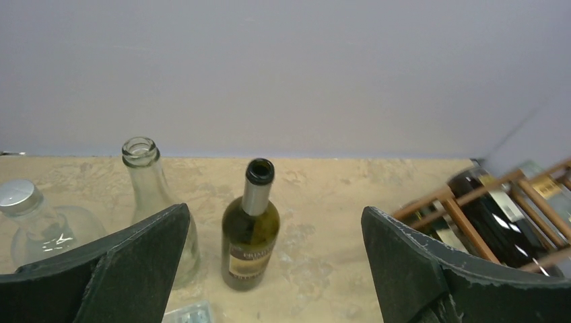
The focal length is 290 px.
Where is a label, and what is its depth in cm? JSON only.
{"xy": [248, 262], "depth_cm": 37.7}
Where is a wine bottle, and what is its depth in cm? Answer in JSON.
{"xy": [496, 218], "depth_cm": 46.4}
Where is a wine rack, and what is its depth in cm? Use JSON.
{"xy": [514, 178], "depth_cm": 44.5}
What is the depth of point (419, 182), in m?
0.722
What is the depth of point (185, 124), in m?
0.588
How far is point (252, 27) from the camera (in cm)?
45.9
